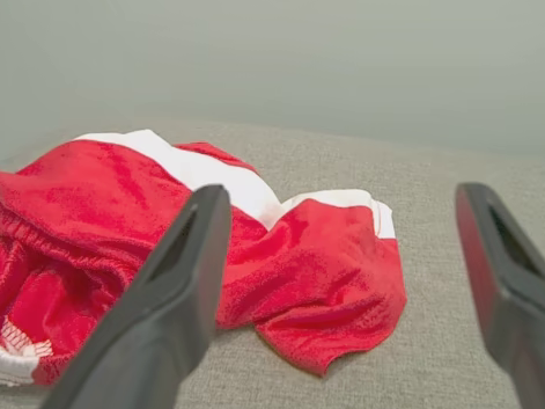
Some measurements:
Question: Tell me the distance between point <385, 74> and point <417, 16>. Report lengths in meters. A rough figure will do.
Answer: About 0.09 meters.

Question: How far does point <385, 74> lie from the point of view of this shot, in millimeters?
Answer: About 752 millimeters.

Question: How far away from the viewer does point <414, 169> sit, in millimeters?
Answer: About 451 millimeters.

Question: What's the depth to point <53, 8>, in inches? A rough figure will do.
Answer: About 31 inches.

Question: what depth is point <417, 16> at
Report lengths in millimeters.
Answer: About 704 millimeters.

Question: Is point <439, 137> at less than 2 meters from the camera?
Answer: Yes.

